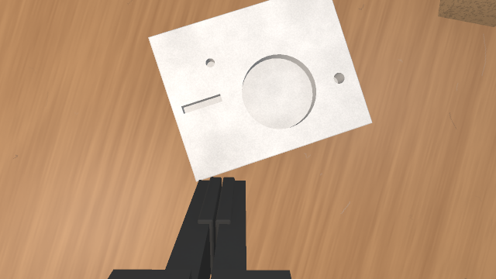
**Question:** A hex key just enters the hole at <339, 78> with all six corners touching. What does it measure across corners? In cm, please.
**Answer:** 0.7

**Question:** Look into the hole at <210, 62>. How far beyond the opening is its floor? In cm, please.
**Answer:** 0.7

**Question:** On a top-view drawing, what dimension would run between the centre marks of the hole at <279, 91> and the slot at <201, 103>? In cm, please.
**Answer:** 4.8

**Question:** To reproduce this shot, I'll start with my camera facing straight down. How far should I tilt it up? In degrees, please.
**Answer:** 2

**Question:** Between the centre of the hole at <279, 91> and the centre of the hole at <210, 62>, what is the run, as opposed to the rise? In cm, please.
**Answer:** 4.6

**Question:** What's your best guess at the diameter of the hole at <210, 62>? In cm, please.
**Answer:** 0.6

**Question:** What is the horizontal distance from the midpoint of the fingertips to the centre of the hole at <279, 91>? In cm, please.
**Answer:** 6.9

